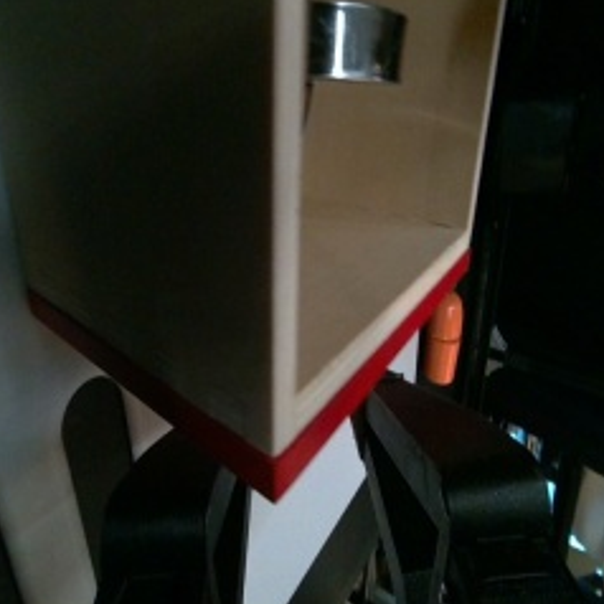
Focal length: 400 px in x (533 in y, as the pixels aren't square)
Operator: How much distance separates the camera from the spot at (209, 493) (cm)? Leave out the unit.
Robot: 7.3
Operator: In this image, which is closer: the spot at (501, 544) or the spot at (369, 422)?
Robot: spot at (501, 544)
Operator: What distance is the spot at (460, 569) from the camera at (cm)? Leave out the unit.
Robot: 6.9
